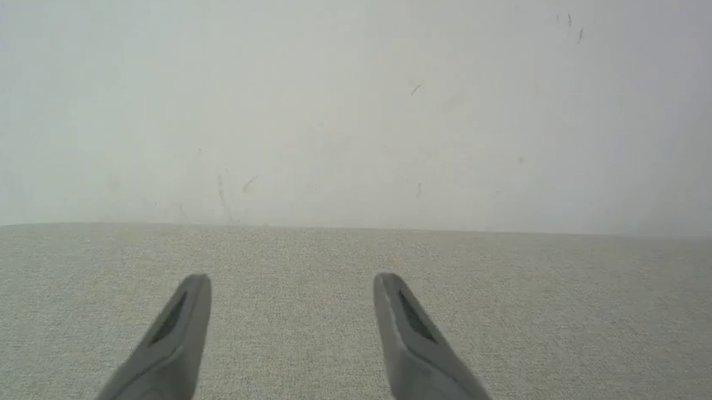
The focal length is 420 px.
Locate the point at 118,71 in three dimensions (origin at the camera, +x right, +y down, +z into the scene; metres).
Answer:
(-0.278, -0.151, 0.471)

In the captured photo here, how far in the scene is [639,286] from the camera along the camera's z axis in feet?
1.23

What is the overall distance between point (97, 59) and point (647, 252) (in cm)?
62.6

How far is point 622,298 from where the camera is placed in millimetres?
351

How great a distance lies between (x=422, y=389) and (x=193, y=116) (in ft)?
1.63

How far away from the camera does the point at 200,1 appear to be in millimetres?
453

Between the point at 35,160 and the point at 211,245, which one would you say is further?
the point at 35,160

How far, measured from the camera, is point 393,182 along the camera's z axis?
57.7 centimetres

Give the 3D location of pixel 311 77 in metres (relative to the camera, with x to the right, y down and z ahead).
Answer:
(-0.055, -0.144, 0.505)

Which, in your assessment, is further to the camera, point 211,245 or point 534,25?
point 534,25

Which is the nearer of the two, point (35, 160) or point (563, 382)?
point (563, 382)

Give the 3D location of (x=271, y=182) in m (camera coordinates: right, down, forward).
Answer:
(-0.114, -0.022, 0.556)

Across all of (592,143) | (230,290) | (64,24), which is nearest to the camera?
(230,290)

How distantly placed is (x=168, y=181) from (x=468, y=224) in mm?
418

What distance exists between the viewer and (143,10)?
17.66 inches

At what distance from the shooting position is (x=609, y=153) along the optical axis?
597 millimetres

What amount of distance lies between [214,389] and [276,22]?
39.4 cm

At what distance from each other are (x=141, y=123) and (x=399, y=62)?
32.0cm

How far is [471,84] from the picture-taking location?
0.53 m

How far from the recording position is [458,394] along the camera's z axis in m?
0.07

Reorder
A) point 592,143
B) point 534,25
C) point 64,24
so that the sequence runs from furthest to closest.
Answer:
point 592,143, point 534,25, point 64,24

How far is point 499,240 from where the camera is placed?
1.462ft

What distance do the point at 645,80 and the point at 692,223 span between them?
0.26 metres
